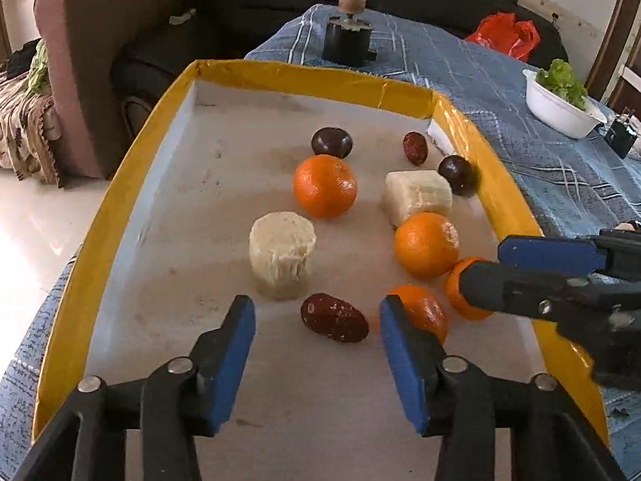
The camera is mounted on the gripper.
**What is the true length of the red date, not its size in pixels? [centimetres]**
3.2 cm.

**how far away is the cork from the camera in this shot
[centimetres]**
33.3 cm.

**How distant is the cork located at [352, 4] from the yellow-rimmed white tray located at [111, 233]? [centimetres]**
36.8 cm.

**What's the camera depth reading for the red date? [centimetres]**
13.3 cm.

